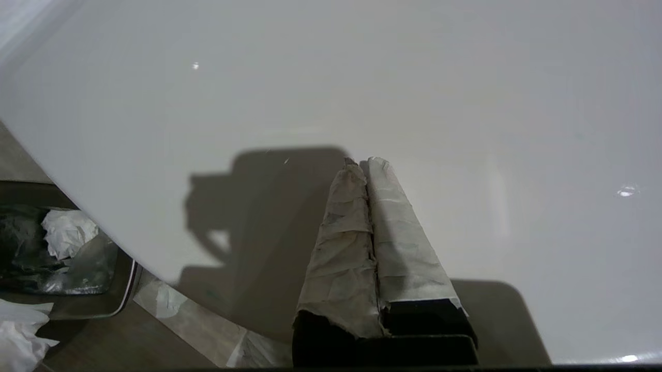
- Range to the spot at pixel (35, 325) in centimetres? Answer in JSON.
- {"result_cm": 44.1}
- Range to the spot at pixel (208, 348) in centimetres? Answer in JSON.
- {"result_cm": 78.0}
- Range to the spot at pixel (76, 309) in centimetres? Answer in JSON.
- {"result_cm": 45.8}
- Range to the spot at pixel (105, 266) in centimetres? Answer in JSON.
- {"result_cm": 50.5}
